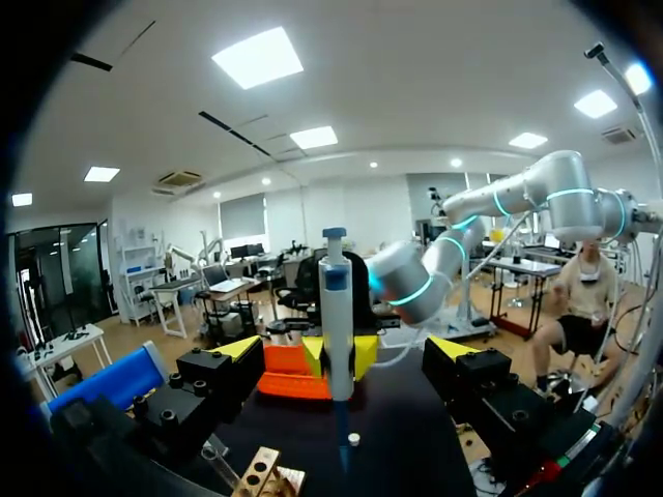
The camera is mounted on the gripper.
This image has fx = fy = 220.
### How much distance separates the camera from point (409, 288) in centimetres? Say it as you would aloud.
Forty centimetres

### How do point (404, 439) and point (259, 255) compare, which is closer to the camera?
Point (404, 439)

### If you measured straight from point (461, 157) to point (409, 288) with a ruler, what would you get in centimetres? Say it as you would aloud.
Four hundred fifty centimetres

